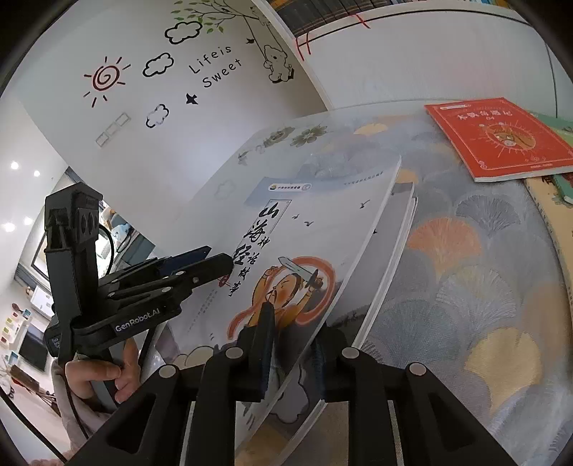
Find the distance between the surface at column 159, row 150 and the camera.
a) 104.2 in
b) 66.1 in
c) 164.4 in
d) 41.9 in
d
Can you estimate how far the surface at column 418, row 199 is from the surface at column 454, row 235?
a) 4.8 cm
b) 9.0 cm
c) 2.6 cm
a
